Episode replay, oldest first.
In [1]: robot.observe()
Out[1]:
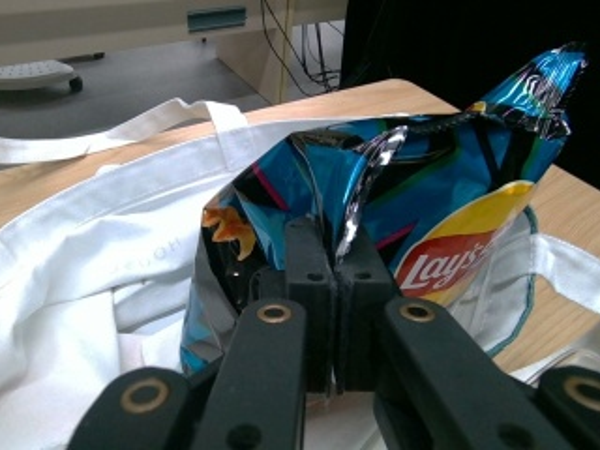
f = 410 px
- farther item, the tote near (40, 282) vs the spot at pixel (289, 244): The tote near (40, 282).
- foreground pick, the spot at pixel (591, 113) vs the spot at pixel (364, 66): The spot at pixel (591, 113).
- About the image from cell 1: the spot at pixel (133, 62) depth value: 187 centimeters.
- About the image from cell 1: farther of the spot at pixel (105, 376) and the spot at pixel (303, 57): The spot at pixel (303, 57).
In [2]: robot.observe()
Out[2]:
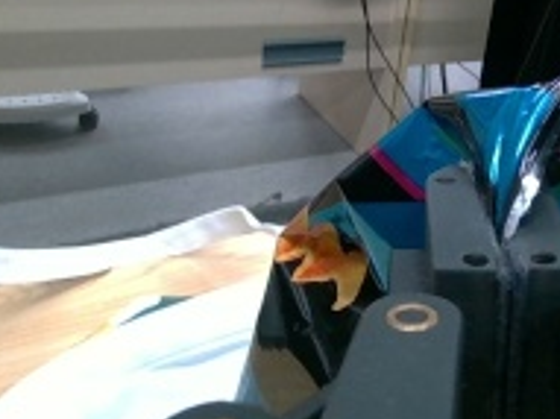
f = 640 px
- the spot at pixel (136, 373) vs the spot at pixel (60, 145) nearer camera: The spot at pixel (136, 373).
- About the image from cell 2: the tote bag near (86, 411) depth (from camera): 34 centimeters.
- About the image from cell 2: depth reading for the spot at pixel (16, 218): 158 centimeters.
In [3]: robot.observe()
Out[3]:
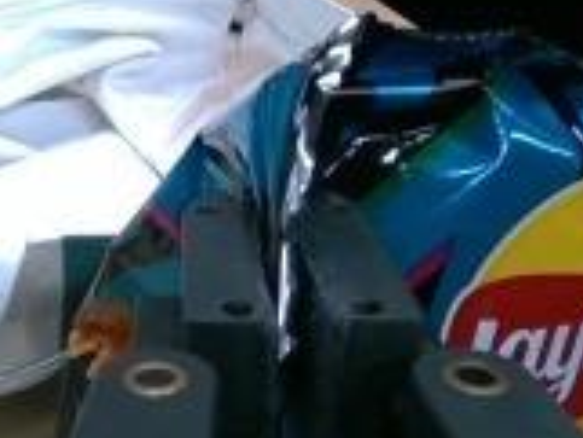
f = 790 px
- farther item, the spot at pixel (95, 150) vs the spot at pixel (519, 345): The spot at pixel (95, 150).
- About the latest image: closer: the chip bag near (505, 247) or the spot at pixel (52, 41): The chip bag near (505, 247).
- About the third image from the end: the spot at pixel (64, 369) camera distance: 22 centimeters.
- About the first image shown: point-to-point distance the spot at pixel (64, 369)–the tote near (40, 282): 5 centimeters.
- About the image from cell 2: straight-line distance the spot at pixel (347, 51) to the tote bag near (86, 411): 134 centimeters.
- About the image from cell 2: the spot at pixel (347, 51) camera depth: 156 centimeters.
